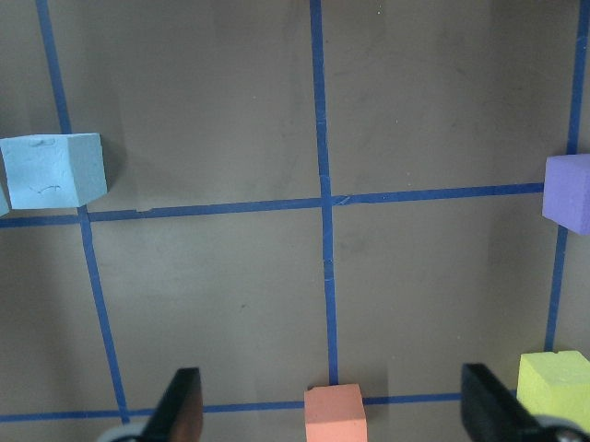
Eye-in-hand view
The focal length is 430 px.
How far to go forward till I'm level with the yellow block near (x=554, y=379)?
25.0 cm
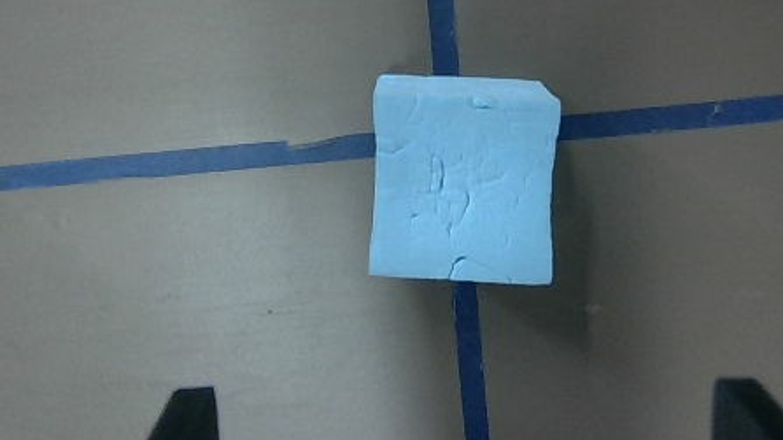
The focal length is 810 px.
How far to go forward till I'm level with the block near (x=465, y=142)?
9.8 cm
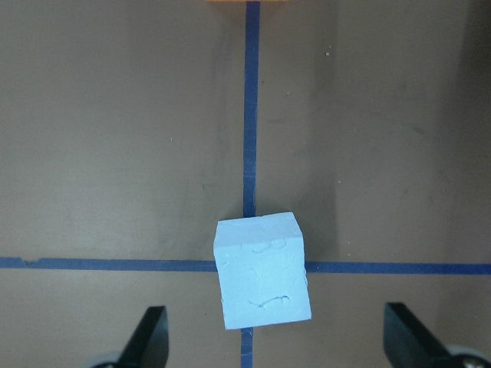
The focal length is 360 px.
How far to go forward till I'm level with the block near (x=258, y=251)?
7.2 cm
